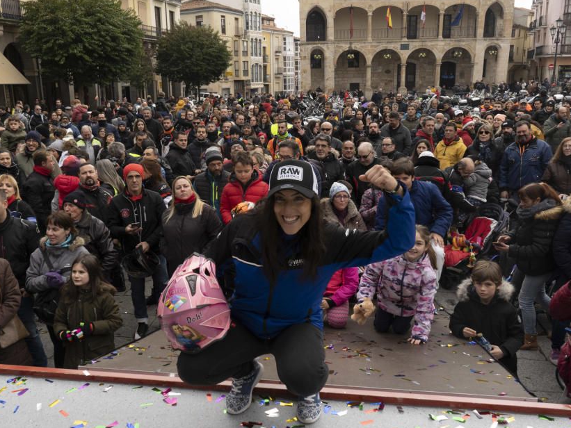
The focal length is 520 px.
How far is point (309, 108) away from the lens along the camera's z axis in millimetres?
24322

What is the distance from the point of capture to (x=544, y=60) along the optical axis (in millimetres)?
58774

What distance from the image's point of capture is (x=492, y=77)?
52476 mm

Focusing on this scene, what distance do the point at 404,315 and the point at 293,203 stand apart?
2.25 meters

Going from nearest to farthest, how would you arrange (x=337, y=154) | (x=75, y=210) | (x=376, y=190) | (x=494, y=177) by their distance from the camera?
(x=75, y=210) → (x=376, y=190) → (x=337, y=154) → (x=494, y=177)

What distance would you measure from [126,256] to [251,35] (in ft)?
198

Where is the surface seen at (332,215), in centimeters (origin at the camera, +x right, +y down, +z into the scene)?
(44, 2, 490)

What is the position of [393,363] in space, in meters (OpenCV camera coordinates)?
(0.81, 1.12, 3.89)

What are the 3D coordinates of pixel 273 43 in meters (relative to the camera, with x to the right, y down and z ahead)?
(-1.69, -24.04, 73.41)

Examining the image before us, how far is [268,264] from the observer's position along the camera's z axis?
2602 mm

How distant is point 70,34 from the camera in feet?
68.1

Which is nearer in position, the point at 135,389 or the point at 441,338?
the point at 135,389

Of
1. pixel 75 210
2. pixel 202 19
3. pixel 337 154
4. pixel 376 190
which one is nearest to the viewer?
pixel 75 210

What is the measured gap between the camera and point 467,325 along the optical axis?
14.1 feet

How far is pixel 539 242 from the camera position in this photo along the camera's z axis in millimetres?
5021

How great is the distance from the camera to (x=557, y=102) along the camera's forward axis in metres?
19.1

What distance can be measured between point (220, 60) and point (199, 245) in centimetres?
3481

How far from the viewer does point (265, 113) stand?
14.6 meters

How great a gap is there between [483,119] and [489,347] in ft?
30.0

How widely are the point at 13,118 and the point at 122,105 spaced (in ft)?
28.6

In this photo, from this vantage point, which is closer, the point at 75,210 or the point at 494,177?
the point at 75,210

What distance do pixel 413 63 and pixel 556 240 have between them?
52645 millimetres

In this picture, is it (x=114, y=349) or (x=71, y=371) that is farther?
(x=114, y=349)
